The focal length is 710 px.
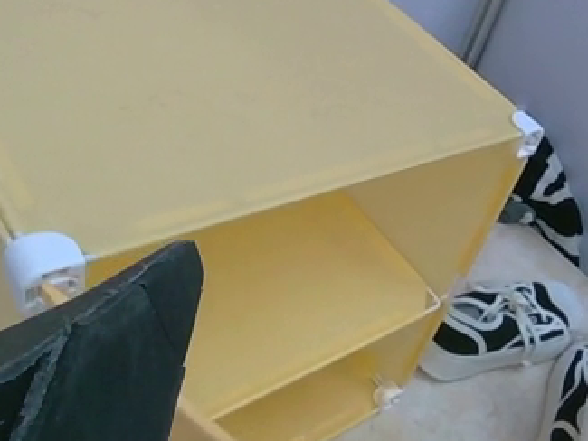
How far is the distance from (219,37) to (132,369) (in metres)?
0.39

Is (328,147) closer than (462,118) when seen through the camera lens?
Yes

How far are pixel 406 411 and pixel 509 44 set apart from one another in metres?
0.57

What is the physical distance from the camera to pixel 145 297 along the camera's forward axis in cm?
12.9

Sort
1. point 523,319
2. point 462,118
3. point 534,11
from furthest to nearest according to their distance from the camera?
1. point 534,11
2. point 523,319
3. point 462,118

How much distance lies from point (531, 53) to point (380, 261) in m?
0.51

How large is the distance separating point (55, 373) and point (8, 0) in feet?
1.37

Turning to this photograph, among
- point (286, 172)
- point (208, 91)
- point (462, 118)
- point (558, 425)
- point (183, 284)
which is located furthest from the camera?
point (558, 425)

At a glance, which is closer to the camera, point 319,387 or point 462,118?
point 462,118

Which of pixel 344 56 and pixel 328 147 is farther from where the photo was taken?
pixel 344 56

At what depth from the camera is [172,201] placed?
14.07 inches

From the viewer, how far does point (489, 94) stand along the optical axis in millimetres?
510

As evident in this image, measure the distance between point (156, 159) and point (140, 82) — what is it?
72 millimetres

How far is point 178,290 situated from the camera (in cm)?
14.4

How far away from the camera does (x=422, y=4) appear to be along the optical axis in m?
0.92

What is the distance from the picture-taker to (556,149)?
997 millimetres

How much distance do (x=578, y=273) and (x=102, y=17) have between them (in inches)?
28.88

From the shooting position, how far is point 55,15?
45.9 cm

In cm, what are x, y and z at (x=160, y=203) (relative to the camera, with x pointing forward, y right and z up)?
(35.4, -6.3, 0.9)

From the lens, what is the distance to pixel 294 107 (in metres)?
0.44

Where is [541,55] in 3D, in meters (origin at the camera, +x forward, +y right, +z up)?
(0.970, 0.357, 0.239)

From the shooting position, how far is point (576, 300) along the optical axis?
843 mm

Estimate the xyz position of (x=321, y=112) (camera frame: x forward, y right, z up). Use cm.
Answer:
(44.5, 1.7, 6.8)
